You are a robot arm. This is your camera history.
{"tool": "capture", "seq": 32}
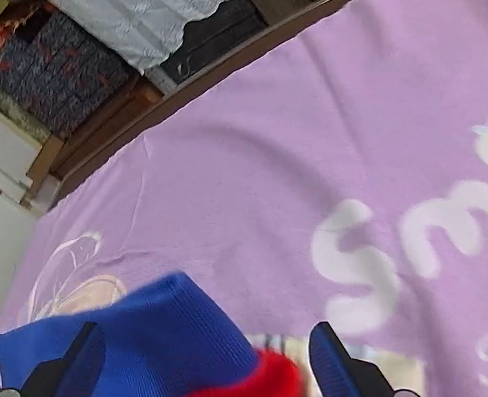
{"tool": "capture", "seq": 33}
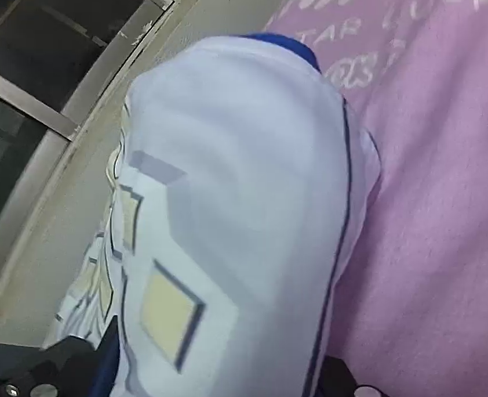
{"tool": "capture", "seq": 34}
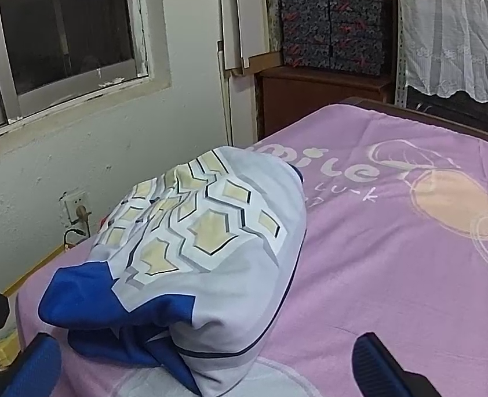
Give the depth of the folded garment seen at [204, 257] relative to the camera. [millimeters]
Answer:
Close to 250 millimeters.
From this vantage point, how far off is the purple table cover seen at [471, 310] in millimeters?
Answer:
The depth is 280 millimeters.
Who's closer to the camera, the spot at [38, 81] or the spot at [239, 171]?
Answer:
Going with the spot at [239, 171].
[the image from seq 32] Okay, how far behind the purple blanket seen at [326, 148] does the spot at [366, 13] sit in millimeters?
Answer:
About 92 millimeters.
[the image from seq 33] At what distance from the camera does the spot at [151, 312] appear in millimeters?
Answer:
The spot at [151, 312] sits about 83 millimeters away.
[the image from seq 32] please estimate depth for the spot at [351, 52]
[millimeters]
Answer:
The spot at [351, 52] sits about 310 millimeters away.
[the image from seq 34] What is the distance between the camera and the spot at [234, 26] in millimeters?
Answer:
1471 millimeters from the camera.
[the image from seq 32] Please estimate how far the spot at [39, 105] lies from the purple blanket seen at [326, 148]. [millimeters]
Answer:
Around 1558 millimeters.
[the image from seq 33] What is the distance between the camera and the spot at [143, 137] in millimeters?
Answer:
Close to 120 millimeters.
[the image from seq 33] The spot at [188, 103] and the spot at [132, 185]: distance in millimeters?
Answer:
Roughly 33 millimeters.
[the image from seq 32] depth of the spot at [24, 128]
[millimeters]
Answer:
It's about 1398 millimeters away.
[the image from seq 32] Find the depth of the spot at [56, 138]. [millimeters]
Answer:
Estimated at 1523 millimeters.
